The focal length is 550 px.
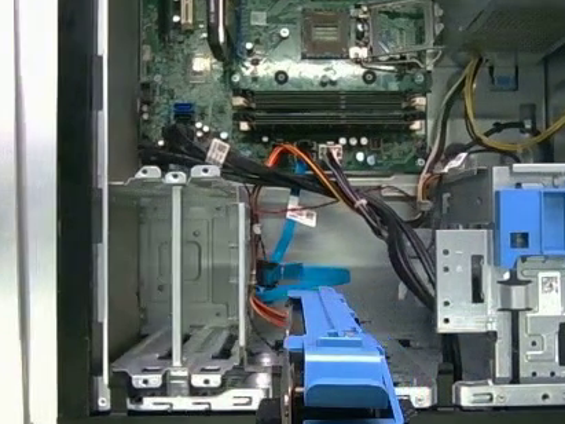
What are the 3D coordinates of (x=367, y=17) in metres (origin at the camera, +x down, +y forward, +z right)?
(-0.165, 0.462, 0.073)

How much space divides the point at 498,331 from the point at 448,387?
4.4 centimetres

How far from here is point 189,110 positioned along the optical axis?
458mm

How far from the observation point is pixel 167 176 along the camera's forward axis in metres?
0.322

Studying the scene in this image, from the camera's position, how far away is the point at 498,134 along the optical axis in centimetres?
47.0

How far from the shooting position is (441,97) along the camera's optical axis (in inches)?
18.47

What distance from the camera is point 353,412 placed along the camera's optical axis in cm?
11.5

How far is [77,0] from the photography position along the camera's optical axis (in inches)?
12.22

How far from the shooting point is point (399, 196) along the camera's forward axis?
46.6 centimetres

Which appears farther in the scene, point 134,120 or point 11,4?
point 11,4

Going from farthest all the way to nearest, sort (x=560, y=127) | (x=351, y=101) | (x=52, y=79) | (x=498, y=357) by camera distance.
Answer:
(x=52, y=79)
(x=351, y=101)
(x=560, y=127)
(x=498, y=357)

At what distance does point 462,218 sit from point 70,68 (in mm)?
261

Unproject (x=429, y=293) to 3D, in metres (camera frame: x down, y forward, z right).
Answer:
(0.052, 0.347, 0.094)

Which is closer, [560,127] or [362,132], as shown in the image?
[560,127]

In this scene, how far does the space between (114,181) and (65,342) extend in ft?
0.320

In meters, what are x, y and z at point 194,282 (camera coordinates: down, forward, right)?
(0.061, 0.475, -0.076)

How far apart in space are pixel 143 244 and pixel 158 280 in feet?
0.110

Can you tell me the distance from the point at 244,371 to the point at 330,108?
230 millimetres

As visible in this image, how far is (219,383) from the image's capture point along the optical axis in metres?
0.319

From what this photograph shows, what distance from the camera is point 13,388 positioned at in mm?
482

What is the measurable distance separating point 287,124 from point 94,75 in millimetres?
180

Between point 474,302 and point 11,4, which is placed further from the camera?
point 11,4

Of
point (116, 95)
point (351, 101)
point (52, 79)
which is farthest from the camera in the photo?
point (52, 79)
